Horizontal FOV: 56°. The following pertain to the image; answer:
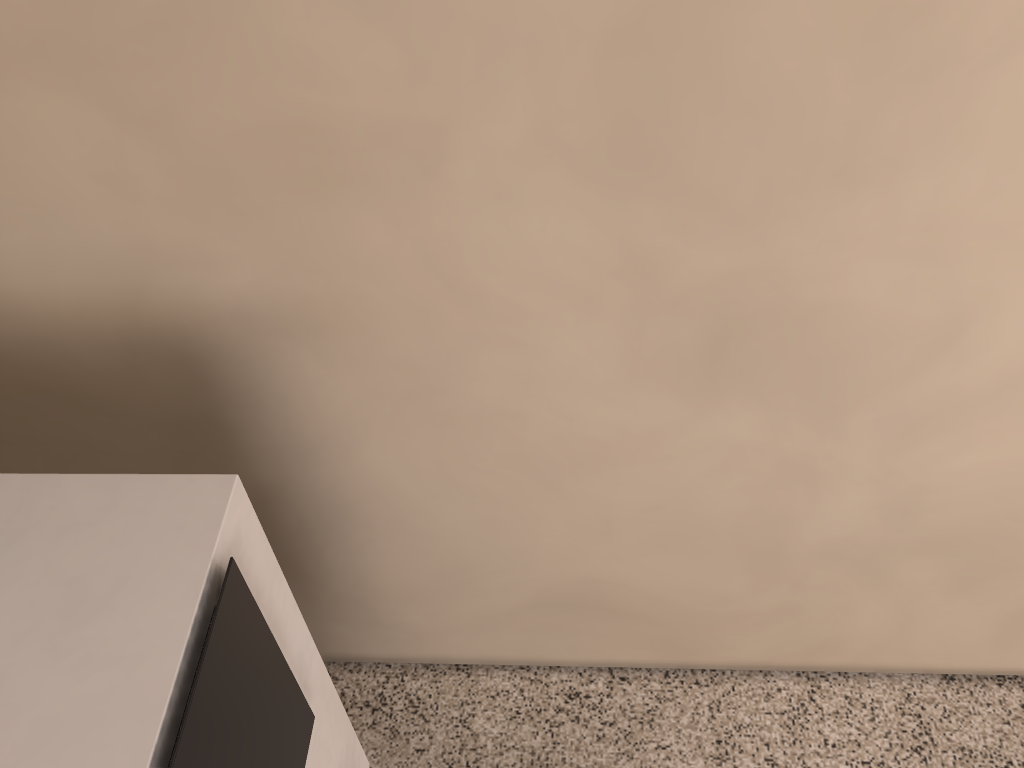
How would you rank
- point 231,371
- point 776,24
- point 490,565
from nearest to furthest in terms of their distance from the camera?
point 776,24 → point 231,371 → point 490,565

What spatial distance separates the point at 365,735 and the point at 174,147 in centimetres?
133.3

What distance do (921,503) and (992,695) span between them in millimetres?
666

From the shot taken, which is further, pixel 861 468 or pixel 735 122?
pixel 861 468

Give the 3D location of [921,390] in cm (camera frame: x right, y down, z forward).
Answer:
(58.9, 0.9, 139.6)

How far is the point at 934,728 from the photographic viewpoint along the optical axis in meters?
1.95

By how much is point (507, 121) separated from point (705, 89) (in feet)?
0.73

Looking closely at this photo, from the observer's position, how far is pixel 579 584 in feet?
6.04

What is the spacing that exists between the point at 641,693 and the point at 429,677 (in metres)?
0.45

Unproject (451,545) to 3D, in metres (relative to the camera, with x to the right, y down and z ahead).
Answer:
(-0.110, 0.294, 1.765)

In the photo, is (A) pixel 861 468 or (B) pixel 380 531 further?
(B) pixel 380 531

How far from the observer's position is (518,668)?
6.875 feet

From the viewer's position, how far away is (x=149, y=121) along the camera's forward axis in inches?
44.59

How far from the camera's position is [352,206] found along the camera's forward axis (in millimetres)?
1208

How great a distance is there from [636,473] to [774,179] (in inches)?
23.23

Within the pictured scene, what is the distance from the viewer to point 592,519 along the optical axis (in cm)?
168.0

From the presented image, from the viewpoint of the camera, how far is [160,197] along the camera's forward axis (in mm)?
1214

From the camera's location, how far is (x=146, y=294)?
1.34 metres

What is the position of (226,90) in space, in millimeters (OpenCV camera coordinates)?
(-323, -332, 1096)

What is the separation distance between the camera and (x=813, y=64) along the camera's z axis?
1034 mm

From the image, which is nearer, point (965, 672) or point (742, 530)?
point (742, 530)

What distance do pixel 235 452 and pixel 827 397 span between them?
0.94m

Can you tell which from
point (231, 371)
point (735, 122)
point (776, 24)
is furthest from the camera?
point (231, 371)
